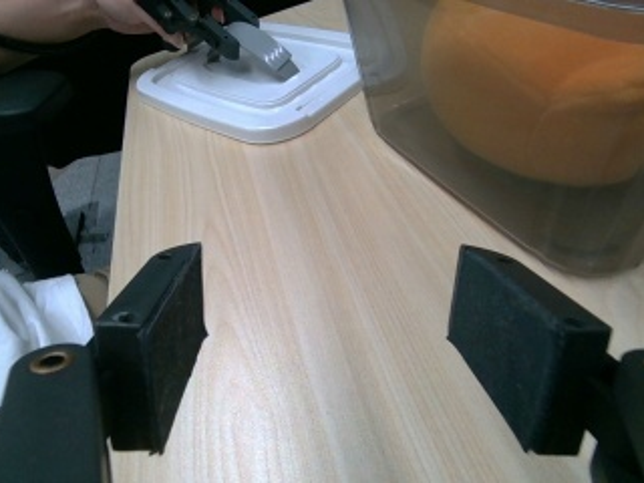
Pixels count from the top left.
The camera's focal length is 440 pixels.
range to the container located at (584, 222):
7.6 in
range to the spot at (526, 127):
7.2 in
range to the spot at (610, 447):
2.7 in
